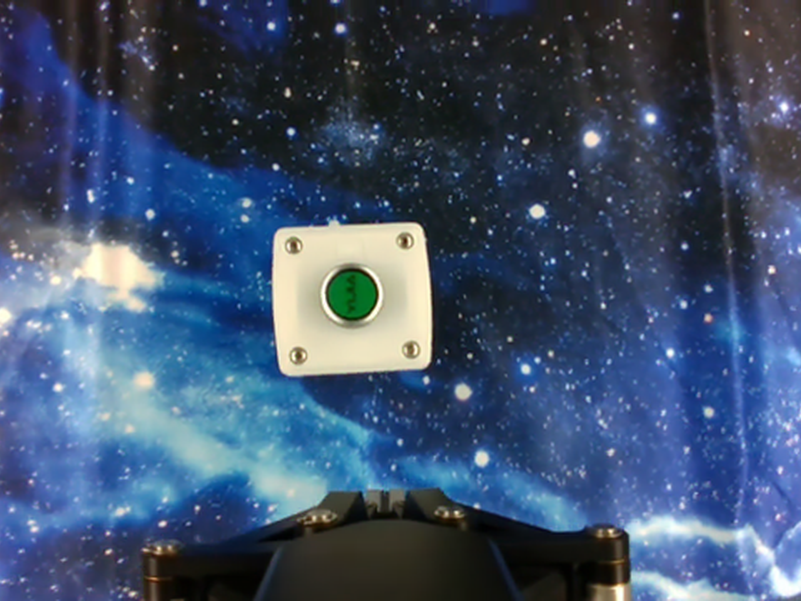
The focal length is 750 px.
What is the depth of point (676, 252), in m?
0.43
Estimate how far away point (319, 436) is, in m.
0.41
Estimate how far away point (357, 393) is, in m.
0.42
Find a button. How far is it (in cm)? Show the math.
Location: (352, 294)
Endpoints: (322, 295), (381, 295)
Span in the image = 381 - 322 = 59 px
True span ≈ 2.6 cm
Depth = focal length × true span / span in the image = 750 × 2.6 / 59 = 33.1 cm
